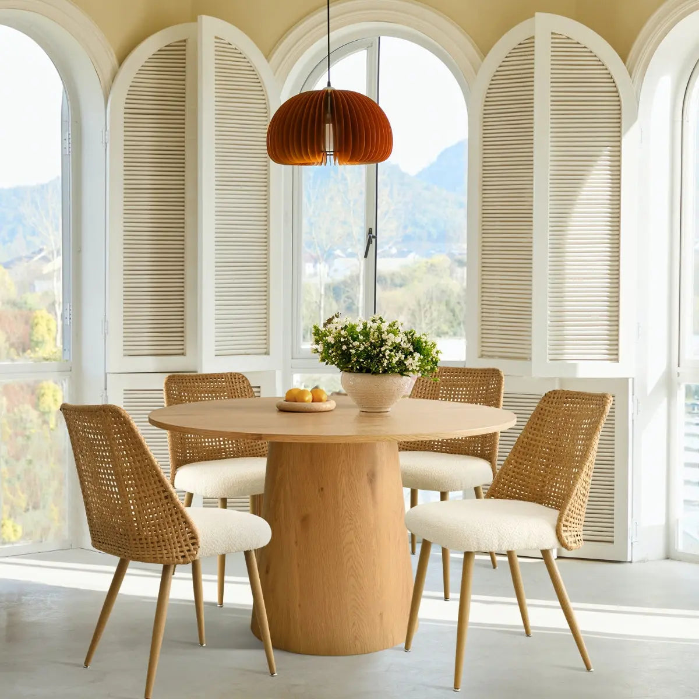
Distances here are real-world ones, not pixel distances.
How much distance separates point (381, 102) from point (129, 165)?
4.33ft

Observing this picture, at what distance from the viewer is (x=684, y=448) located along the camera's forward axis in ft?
14.7

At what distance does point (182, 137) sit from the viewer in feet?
15.0

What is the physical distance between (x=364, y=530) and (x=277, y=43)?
8.48 feet

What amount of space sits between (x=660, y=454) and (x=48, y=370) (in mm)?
2885

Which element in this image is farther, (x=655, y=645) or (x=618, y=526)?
(x=618, y=526)

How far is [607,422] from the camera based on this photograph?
174 inches

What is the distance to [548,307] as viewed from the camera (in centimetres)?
433

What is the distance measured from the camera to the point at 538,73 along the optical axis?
14.0ft

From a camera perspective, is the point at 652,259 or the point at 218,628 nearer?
the point at 218,628

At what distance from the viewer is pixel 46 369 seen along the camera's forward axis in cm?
457

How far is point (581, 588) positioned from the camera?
157 inches

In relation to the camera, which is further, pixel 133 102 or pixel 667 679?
pixel 133 102

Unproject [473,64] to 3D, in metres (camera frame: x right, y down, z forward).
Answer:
(0.58, -1.33, 4.54)

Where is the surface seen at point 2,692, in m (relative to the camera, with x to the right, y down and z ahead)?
(-1.03, 1.02, 2.87)

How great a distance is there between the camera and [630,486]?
14.4ft

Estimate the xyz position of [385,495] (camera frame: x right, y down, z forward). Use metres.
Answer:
(0.12, 0.48, 3.21)

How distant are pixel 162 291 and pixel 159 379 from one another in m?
0.42

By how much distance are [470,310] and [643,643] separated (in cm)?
178

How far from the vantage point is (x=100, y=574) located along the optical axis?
13.6 ft

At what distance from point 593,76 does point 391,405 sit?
6.32 ft
